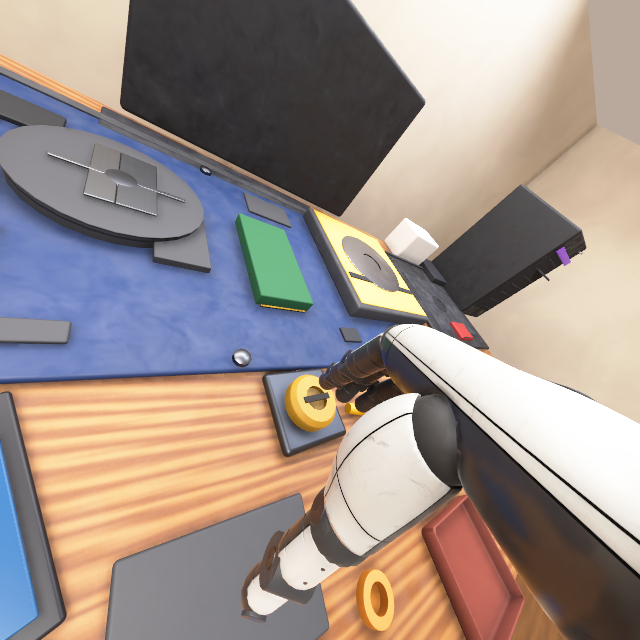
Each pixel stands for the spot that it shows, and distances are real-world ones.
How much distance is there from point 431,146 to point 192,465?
1.903 metres

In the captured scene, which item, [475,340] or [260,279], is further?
[475,340]

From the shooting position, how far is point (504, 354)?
207.9 cm

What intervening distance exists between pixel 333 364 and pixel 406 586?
365mm

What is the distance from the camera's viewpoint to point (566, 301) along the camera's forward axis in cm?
182.7

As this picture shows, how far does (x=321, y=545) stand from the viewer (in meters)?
0.109

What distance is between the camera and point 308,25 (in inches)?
24.17

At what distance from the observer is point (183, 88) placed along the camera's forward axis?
0.633m

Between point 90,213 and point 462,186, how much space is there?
219.8cm

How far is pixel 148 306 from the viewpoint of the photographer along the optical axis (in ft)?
1.203

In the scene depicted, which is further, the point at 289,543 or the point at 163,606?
the point at 163,606

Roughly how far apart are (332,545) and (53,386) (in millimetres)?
331

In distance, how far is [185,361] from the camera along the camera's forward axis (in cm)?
35.1

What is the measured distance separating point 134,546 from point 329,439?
25.7 centimetres

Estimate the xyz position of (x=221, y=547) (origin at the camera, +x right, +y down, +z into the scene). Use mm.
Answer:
(-103, 238, 263)

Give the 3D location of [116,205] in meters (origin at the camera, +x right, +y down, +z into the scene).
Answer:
(-0.327, -0.184, 0.405)

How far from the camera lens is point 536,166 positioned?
1940 millimetres

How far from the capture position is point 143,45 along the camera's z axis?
558 mm

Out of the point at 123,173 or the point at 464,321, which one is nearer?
the point at 123,173

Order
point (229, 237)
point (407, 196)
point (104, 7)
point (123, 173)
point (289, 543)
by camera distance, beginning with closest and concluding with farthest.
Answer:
1. point (289, 543)
2. point (123, 173)
3. point (229, 237)
4. point (104, 7)
5. point (407, 196)

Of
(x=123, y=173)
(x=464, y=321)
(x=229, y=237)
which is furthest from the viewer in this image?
(x=464, y=321)

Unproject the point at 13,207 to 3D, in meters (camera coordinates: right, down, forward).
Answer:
(-0.411, -0.151, 0.339)

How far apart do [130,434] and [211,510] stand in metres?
0.124
